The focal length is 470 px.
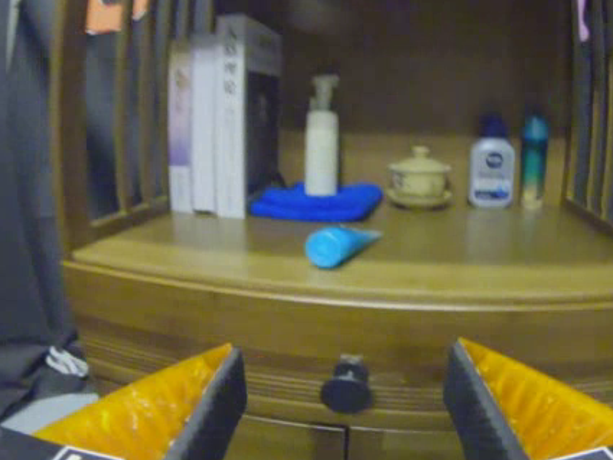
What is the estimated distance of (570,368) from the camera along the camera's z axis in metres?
0.30

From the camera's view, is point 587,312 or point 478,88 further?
point 478,88

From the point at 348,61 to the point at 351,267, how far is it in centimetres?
38.3

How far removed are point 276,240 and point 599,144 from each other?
0.40m

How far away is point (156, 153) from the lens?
54.5 cm

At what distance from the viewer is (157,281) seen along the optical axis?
14.09 inches

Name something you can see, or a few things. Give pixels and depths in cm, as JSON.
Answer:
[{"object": "wooden cabinet", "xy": [377, 320], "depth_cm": 32.5}, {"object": "small lidded pot", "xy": [419, 176], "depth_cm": 56.3}, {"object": "blue cloth", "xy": [307, 208], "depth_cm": 54.2}, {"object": "bench", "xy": [456, 255], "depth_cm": 40.2}, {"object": "white pump bottle", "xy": [322, 137], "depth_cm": 60.3}, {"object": "slim teal bottle", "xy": [534, 155], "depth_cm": 57.6}]

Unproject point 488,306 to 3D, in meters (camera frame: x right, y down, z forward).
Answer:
(0.127, 0.066, 0.311)

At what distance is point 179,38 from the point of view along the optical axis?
1.681ft

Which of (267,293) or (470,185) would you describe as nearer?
(267,293)

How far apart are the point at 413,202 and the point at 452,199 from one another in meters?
0.09

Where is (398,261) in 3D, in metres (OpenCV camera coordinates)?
(0.079, 0.032, 0.396)

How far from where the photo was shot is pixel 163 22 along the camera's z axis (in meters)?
0.50

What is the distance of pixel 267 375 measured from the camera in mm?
357

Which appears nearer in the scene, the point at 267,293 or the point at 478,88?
the point at 267,293

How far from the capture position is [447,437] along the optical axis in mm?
338

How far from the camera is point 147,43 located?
47.7 centimetres

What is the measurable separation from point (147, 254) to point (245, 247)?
0.09 m
